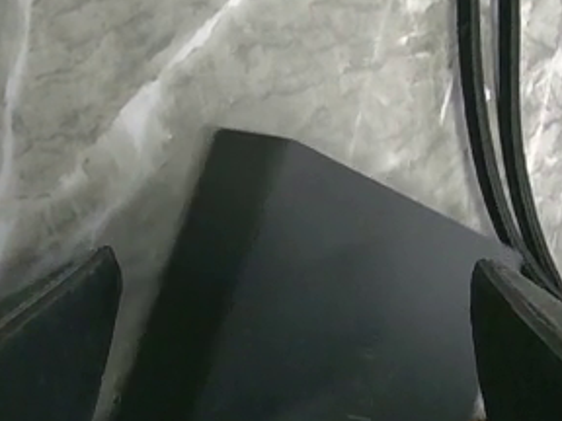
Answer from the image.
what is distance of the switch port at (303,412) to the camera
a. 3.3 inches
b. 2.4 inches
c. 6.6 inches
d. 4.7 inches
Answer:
c
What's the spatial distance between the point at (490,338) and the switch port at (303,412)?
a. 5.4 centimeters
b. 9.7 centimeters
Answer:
a
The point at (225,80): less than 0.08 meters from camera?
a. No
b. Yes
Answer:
a
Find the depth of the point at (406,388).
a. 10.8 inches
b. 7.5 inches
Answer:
b
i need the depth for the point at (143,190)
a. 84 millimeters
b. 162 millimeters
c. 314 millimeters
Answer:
b
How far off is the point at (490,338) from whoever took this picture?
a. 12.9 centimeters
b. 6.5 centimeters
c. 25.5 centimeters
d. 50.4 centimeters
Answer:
a
